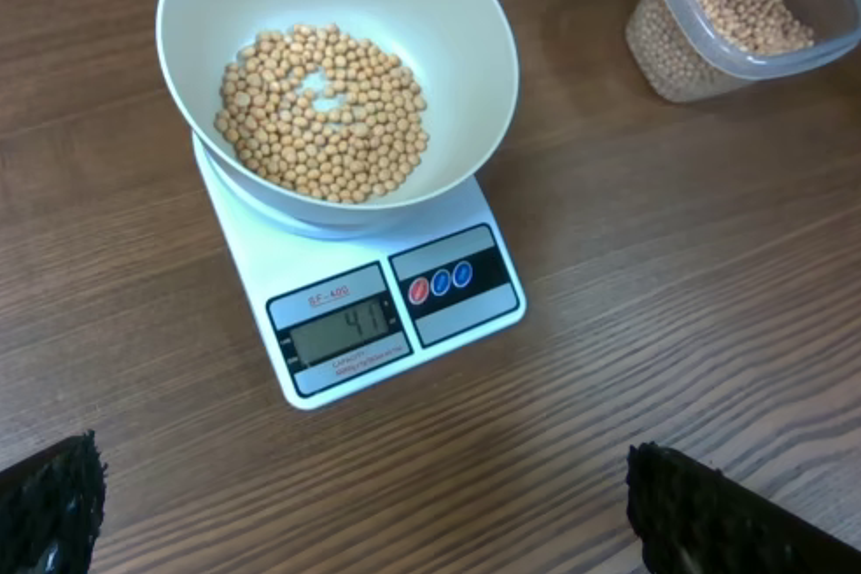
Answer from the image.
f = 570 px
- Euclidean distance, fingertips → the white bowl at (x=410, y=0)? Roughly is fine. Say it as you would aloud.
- Twenty-nine centimetres.
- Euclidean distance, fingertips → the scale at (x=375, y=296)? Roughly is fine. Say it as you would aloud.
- Twenty-two centimetres.
